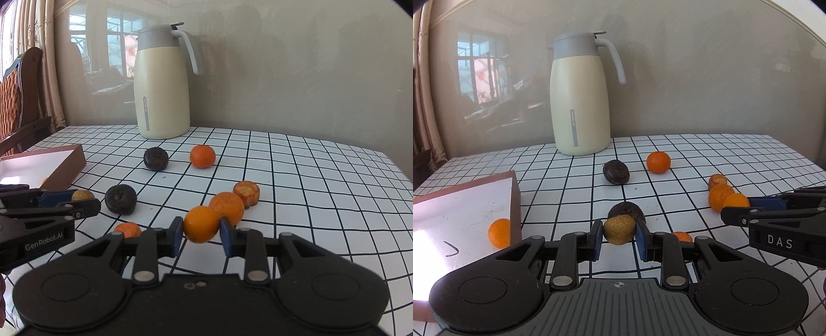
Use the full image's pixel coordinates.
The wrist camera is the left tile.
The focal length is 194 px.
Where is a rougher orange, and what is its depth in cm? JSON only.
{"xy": [228, 207], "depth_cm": 19.5}
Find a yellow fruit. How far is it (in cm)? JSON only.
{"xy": [82, 195], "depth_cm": 16.7}
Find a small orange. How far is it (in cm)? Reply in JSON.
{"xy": [128, 229], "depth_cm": 17.4}
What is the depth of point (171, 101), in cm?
39.6
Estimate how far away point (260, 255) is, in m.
0.07
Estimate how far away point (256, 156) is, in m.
0.35
